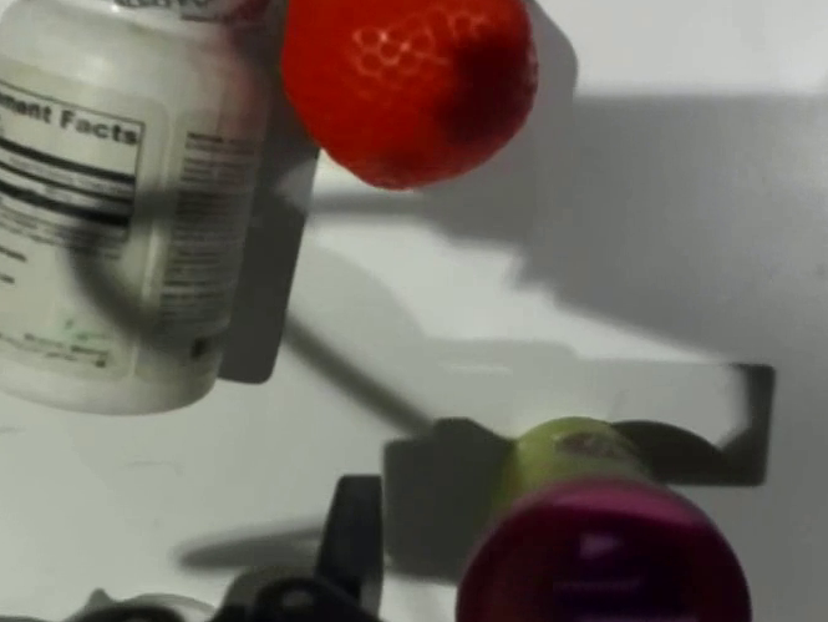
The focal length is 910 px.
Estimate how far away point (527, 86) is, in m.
0.15
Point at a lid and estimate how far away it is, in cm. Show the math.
Position in the image: (605, 605)
Endpoints: (457, 610), (745, 583)
Size in pixels = sqrt((745 - 457)^2 + (610 - 583)^2) = 289 px
Real size: about 4.8 cm
Distance = focal length * real size / size in pixels = 910 * 4.8 / 289 = 15.1 cm
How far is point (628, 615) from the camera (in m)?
0.15
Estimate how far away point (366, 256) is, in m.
0.20
